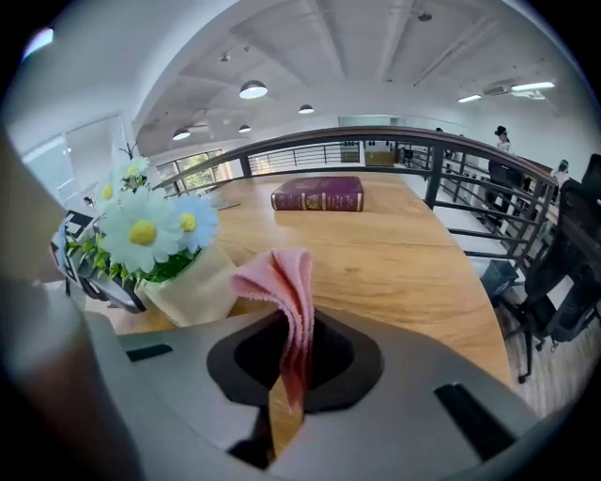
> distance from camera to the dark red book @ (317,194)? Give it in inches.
Approximately 12.3 inches.
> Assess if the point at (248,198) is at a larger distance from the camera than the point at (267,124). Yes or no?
No.
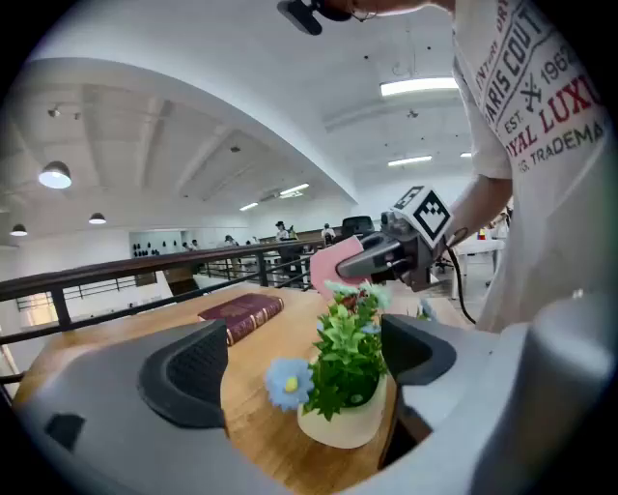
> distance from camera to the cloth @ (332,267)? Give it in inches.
Approximately 9.1 inches.
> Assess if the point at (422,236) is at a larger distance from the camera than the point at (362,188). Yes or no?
No.
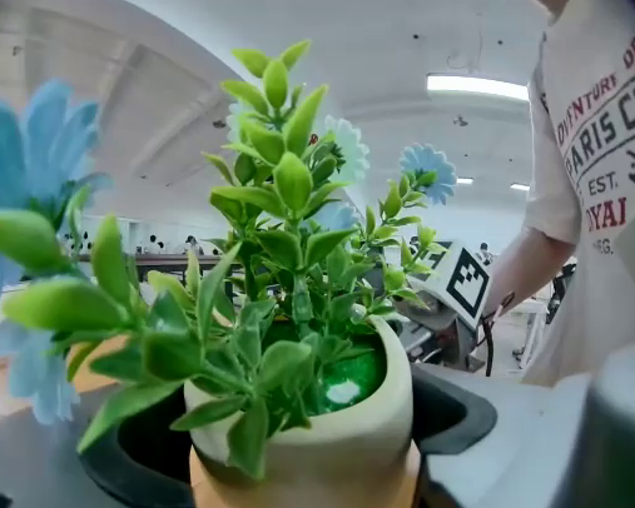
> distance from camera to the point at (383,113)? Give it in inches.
Approximately 104.7 inches.
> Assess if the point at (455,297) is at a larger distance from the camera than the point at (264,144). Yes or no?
Yes.
